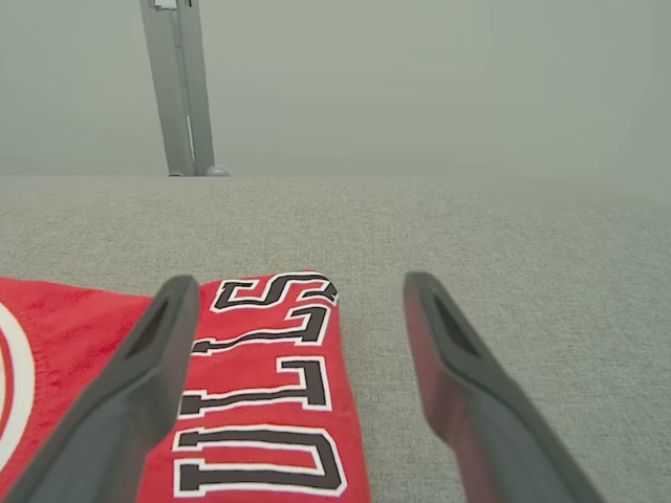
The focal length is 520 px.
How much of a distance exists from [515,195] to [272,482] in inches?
13.47

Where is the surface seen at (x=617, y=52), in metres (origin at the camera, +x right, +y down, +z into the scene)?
(0.356, -0.253, 0.684)

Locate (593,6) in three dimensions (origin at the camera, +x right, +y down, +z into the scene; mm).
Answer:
(315, -300, 654)

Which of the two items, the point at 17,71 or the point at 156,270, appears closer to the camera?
the point at 156,270

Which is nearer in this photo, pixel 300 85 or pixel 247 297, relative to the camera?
pixel 247 297

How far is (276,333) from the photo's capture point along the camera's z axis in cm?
22.9

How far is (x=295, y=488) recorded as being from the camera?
17.5 cm

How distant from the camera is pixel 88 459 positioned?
2.51 inches

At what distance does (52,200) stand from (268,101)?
0.39 m

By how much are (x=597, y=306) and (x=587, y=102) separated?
1.652ft

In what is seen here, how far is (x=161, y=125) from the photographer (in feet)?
2.37

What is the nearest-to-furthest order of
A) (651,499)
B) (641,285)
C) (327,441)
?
(327,441)
(651,499)
(641,285)

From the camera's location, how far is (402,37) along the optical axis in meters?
0.67

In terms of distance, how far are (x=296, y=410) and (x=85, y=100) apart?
2.181 feet

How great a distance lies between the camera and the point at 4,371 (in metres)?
0.20

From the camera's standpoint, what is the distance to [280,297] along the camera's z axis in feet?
0.82

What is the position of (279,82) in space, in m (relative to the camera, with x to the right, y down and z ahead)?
(-0.078, -0.232, 0.700)

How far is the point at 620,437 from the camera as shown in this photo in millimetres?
236

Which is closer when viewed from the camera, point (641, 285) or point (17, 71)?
point (641, 285)

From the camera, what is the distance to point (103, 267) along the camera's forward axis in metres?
0.31

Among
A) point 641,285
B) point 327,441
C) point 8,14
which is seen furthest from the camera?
point 8,14

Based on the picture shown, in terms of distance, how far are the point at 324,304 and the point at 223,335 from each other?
50 millimetres

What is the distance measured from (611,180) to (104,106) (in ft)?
2.42
